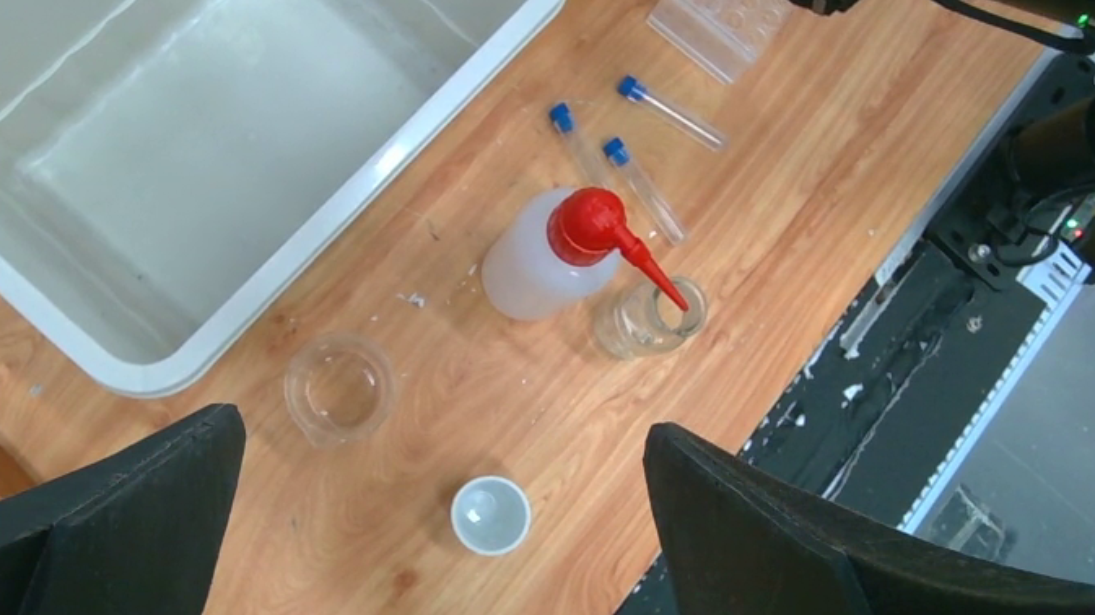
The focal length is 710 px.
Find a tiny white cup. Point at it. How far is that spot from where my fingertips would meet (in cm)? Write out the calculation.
Where the fingertips would meet: pixel (440, 426), depth ~ 14.9 cm
Tiny white cup: pixel (490, 514), depth ~ 41.2 cm
Ahead = object depth - fingertip depth = 41.2 - 14.9 = 26.3 cm
Right of the fingertips ~ 2.8 cm
Down from the fingertips ~ 8.4 cm
Distance = sqrt(ahead**2 + right**2 + down**2) = sqrt(26.3**2 + 2.8**2 + 8.4**2) = 27.8 cm
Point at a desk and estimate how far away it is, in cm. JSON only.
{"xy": [783, 202], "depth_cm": 48.8}
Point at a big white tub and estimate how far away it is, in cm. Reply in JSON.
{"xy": [197, 153], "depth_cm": 43.5}
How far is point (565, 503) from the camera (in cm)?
44.5
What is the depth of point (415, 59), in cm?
45.6
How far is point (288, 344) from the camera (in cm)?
43.4
